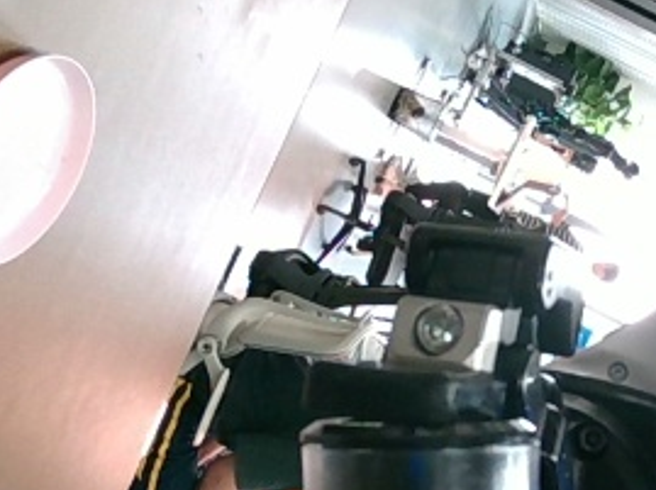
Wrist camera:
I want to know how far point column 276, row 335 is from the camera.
Around 94in.

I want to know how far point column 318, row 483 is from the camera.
Around 5in.

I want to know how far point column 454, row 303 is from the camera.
Around 6in.

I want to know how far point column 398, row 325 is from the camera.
Around 6in.

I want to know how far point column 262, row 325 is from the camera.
Around 95in.

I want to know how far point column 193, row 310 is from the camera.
Around 59in.

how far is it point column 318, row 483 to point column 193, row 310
Around 55in.

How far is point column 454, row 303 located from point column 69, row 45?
Around 30in.

